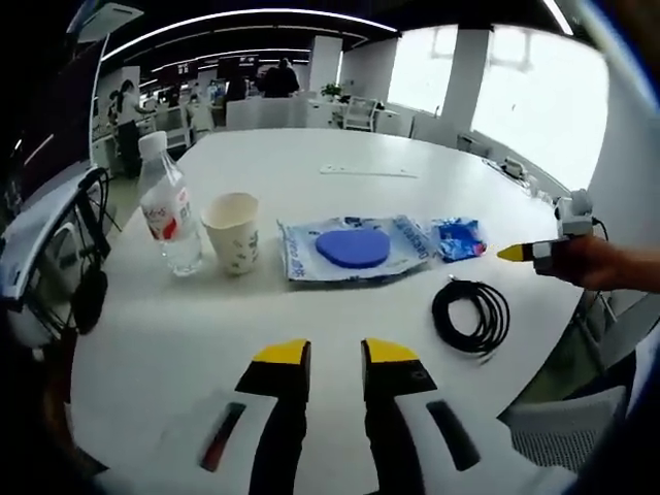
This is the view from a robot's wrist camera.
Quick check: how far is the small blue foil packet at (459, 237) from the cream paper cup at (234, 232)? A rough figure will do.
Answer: approx 0.37m
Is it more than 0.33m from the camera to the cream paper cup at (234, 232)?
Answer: nope
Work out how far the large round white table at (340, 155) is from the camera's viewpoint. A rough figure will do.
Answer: That's 0.64m.
